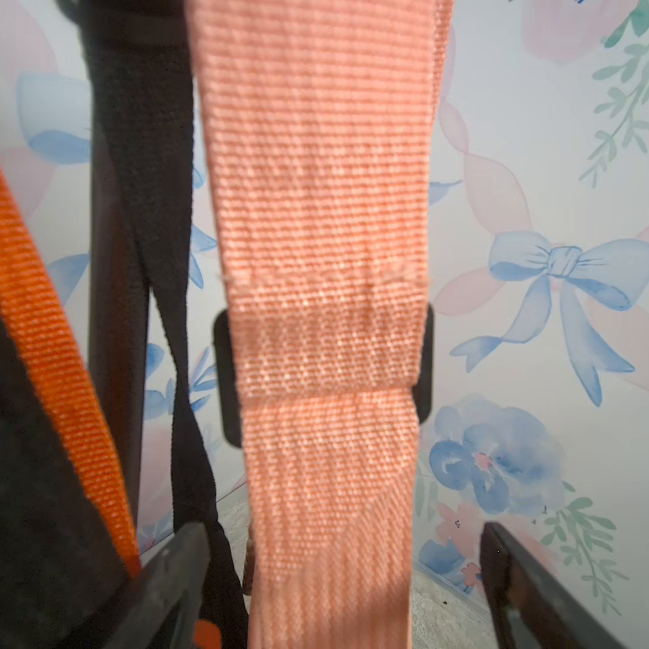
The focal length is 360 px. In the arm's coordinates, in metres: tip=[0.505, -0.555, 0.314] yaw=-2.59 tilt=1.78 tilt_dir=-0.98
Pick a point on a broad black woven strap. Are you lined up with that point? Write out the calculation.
Broad black woven strap: pixel (141, 77)
Where the gripper would land if lowered straight down: (345, 536)
Error right in the image ≈ -0.063 m
Error up in the image ≈ 0.010 m
Image right, in the arm's axes = (cos(yaw), sin(yaw)) = (cos(-2.59), sin(-2.59)) = (-0.852, -0.524)
Image up, in the arm's axes = (-sin(yaw), cos(yaw)) = (0.524, -0.852)
Move = error right × image right + error up × image up = -0.063 × (-0.852, -0.524) + 0.010 × (0.524, -0.852) = (0.059, 0.024) m
Goal = tip + move = (0.505, -0.555) + (0.059, 0.024) = (0.564, -0.531) m
Distance to move = √(0.059² + 0.024²) = 0.064 m
Lined up (within 0.02 m)? 0.064 ≥ 0.02, so no
